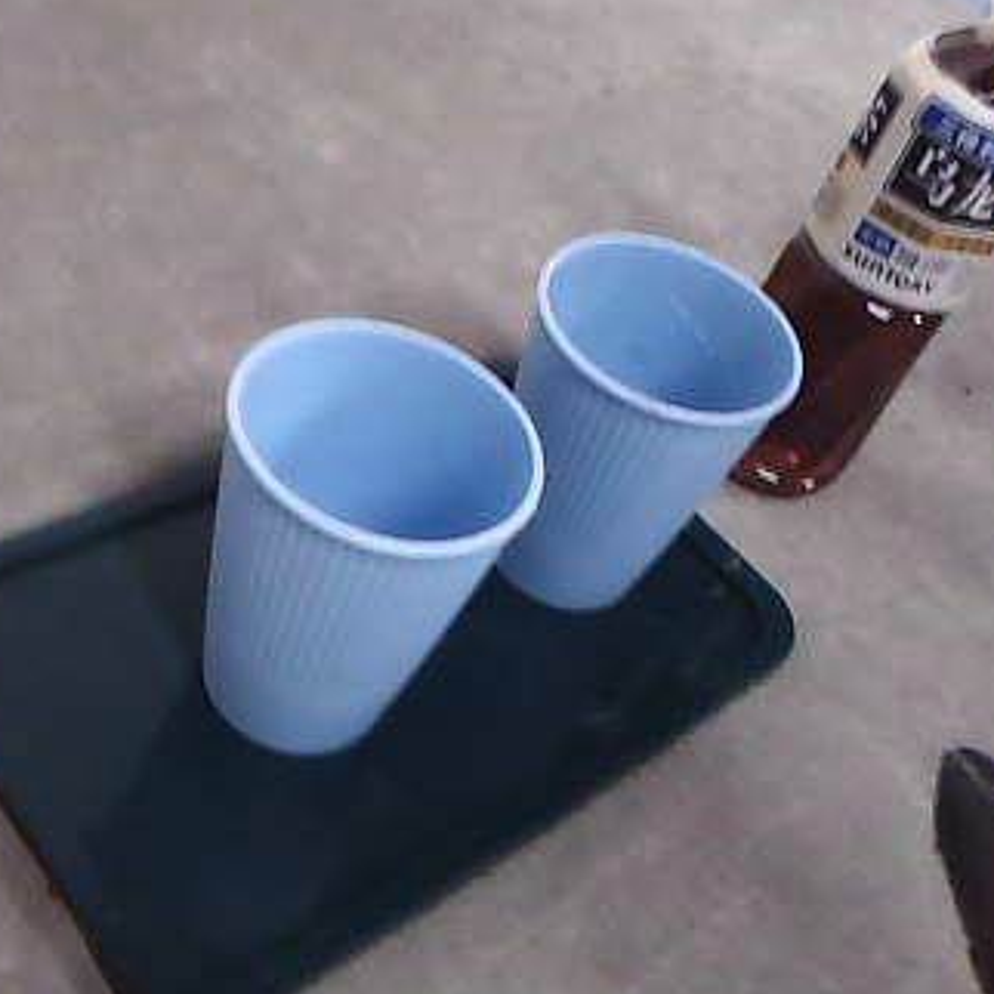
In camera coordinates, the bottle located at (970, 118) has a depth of 445 mm.
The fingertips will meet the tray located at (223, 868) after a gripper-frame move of 55 mm to the left, 165 mm down and 212 mm forward.
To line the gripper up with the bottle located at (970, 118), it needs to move 172 mm to the right.
